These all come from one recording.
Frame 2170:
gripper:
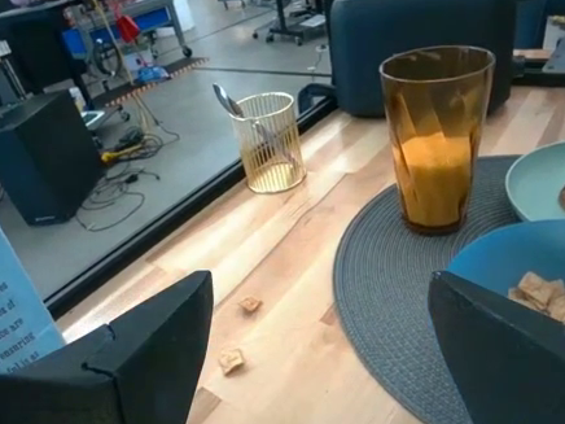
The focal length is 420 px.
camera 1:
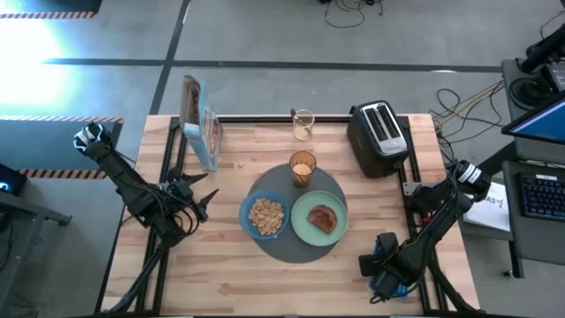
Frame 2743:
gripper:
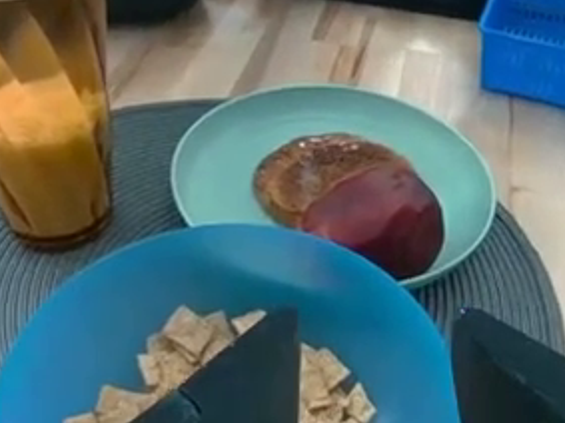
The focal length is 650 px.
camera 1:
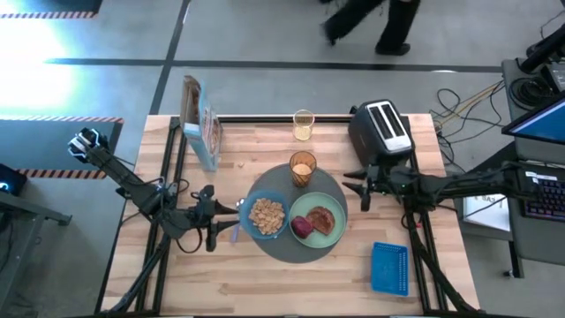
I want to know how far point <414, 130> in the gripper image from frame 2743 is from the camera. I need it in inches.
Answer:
18.0 inches
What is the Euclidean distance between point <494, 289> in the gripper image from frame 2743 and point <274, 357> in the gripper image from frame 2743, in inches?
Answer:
12.7 inches
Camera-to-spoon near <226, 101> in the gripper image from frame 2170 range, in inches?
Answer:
18.9 inches
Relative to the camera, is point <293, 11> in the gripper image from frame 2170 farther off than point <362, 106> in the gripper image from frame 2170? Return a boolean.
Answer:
true
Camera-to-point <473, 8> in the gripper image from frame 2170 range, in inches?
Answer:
20.4 inches
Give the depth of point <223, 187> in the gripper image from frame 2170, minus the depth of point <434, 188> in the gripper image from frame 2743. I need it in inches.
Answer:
5.2 inches
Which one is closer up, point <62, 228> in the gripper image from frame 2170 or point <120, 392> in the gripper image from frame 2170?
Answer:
point <120, 392> in the gripper image from frame 2170
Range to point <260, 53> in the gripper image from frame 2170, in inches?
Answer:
179.8 inches
